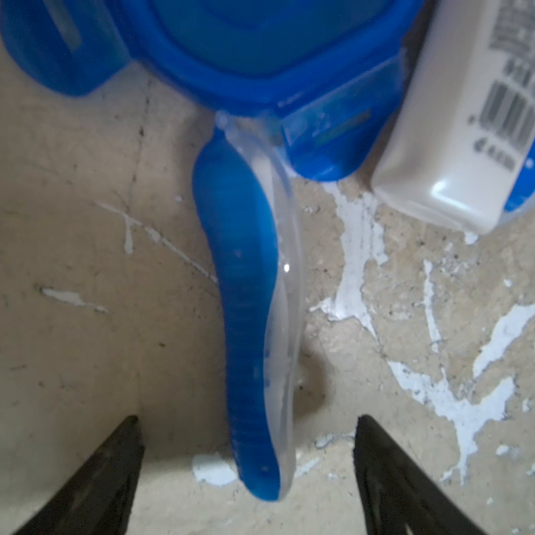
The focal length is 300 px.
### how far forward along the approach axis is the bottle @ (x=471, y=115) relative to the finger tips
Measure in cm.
1.4

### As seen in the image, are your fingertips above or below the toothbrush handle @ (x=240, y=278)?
below

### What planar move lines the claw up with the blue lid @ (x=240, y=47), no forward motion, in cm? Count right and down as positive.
-0.2, -9.9

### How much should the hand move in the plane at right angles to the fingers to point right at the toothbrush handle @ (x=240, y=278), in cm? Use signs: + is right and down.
-0.2, -4.9

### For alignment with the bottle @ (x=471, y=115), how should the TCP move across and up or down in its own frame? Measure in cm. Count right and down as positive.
5.1, -8.5

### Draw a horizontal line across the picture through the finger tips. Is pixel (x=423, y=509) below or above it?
below

